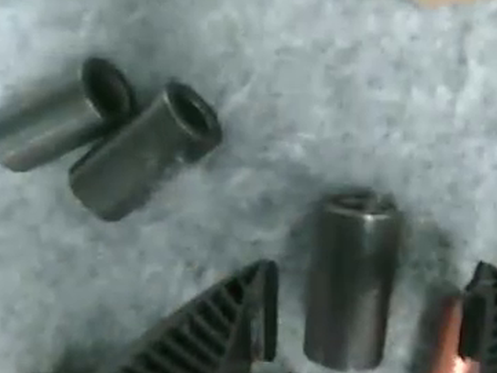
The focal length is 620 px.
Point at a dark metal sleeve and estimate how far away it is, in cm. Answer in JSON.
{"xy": [62, 116], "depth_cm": 15.5}
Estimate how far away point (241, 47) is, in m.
0.15
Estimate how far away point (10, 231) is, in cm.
18.0
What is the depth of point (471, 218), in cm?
13.4
